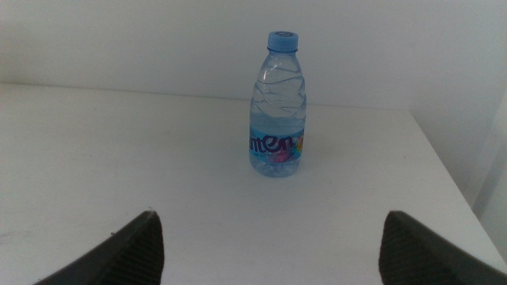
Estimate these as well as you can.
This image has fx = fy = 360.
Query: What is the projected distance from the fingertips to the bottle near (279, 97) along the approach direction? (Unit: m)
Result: 0.283 m.
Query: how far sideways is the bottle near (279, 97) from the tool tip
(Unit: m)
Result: Right: 0.022 m.
